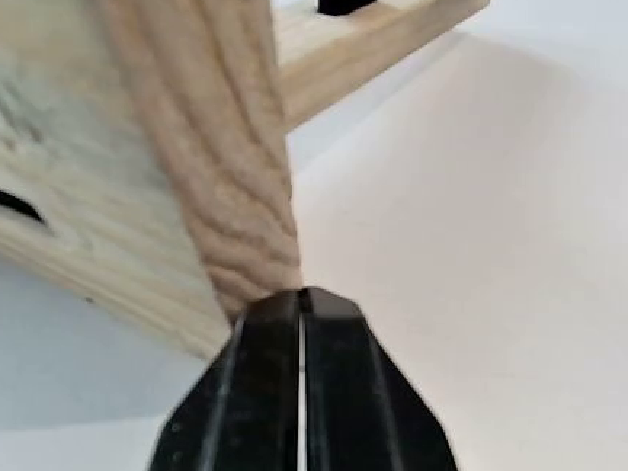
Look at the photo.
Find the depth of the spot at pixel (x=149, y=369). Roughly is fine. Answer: ~109 millimetres
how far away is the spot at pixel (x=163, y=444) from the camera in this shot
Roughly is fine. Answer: ~58 millimetres
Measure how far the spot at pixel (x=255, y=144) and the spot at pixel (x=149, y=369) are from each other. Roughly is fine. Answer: ~67 millimetres
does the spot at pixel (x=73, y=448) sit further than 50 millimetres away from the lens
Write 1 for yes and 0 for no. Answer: 1
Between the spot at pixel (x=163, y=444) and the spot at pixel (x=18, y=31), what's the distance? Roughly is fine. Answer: ~62 millimetres
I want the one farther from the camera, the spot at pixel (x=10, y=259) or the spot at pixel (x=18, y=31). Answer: the spot at pixel (x=10, y=259)
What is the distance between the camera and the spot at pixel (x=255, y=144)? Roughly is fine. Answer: ~77 millimetres
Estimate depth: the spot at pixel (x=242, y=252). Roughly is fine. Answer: ~84 millimetres
